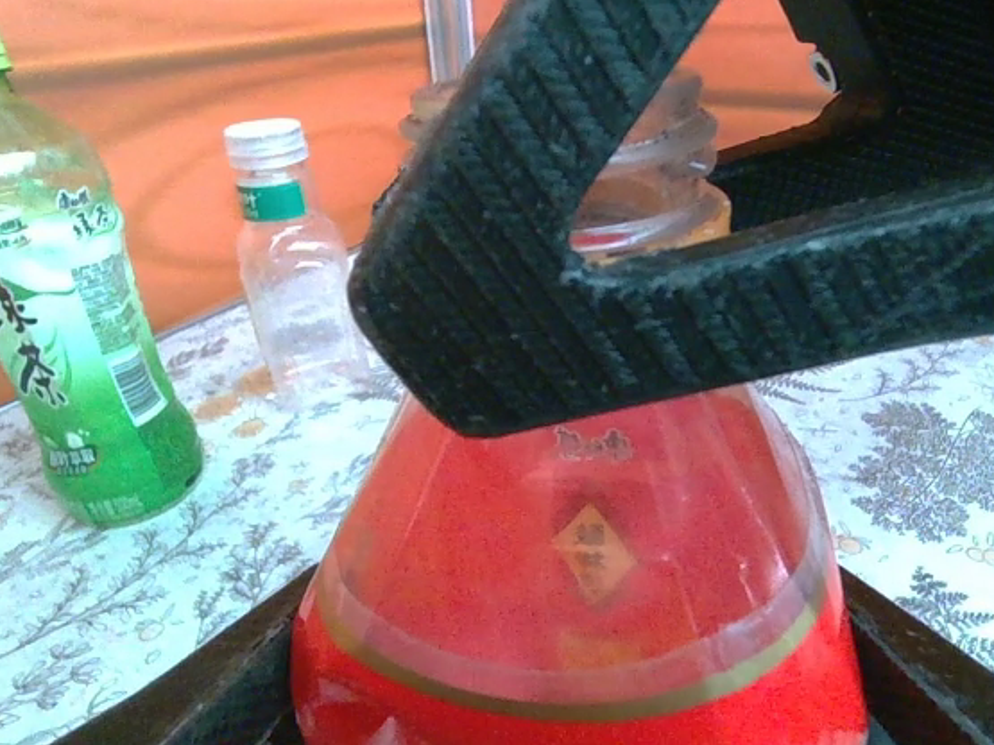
Which side edge of the image does the green bottle at (67, 326) fail to be nearer to than the red bottle at (591, 600), left or right?
A) left
B) right
-> B)
If you're looking at the green bottle at (67, 326) in the image and want to look at the red bottle at (591, 600) next, which way do you shift your gaze, right or left?
A) left
B) right
-> B)
If the robot must leave behind whichever item appears nearer the top of the photo, which of the red bottle at (591, 600) or the green bottle at (67, 326) does it take?
A) the red bottle
B) the green bottle
-> A)
Assuming the green bottle at (67, 326) and the red bottle at (591, 600) were identical in real size, which would cover fewer pixels, the green bottle at (67, 326) or the red bottle at (591, 600)?
A) the red bottle
B) the green bottle
-> B)
If a second camera were placed far out along the first camera's view direction, facing back at it, which object would it see as more distant, the red bottle at (591, 600) or the green bottle at (67, 326)?
A) the green bottle
B) the red bottle
-> B)
